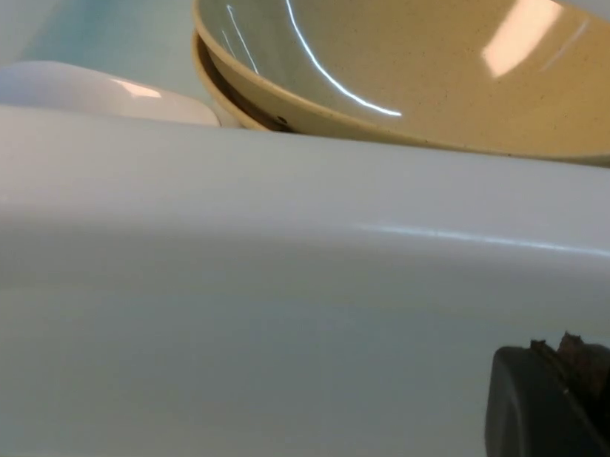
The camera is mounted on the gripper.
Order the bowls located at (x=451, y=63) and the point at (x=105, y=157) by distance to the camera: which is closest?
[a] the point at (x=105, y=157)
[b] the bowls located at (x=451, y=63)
a

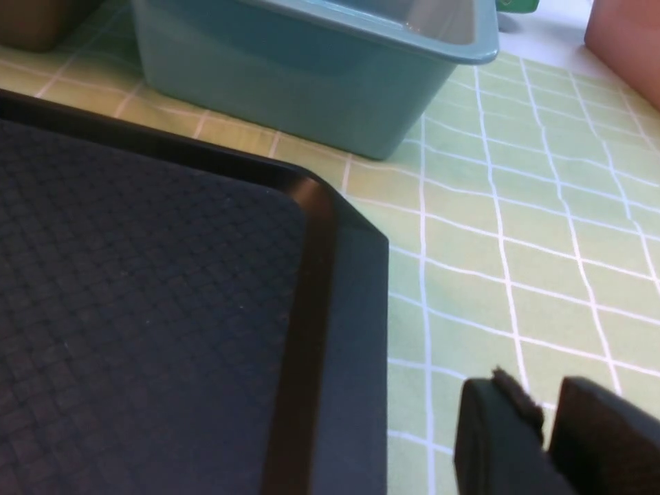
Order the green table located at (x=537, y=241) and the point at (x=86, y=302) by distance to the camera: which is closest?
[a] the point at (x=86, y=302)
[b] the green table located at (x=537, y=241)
a

